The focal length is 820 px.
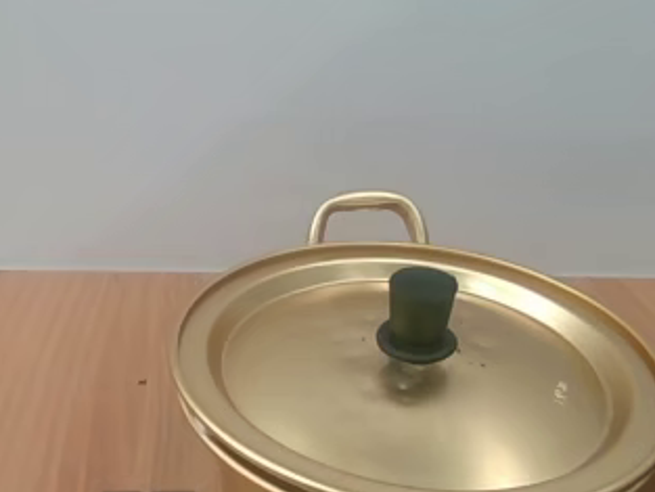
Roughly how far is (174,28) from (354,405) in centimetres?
25.7

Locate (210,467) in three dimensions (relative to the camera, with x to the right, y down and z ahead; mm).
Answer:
(-50, 94, 335)

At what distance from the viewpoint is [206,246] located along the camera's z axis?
1.619 ft

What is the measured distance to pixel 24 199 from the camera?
46.9 cm

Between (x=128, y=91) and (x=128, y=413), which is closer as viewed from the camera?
(x=128, y=413)

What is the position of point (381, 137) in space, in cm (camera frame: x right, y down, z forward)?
(2.9, -6.0, 47.4)

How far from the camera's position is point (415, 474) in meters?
0.24

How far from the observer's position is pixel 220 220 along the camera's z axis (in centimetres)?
48.7

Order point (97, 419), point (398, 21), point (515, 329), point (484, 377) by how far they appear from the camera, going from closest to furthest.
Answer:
point (484, 377), point (515, 329), point (97, 419), point (398, 21)

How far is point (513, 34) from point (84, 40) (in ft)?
0.74

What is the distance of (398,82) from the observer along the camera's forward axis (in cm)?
46.0

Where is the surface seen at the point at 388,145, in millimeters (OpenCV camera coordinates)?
(33, -56, 476)

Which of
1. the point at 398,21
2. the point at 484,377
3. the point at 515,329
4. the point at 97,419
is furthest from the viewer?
the point at 398,21

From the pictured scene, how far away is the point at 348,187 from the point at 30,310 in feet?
0.64

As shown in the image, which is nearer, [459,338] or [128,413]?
[459,338]

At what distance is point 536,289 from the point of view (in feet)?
1.12

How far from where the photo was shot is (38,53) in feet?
1.43

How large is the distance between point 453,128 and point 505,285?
154 millimetres

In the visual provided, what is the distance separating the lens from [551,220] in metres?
0.51

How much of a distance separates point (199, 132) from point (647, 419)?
28.9 cm

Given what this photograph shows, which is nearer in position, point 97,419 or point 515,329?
point 515,329

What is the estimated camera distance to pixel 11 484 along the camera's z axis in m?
0.31

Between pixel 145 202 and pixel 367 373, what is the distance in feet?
0.81
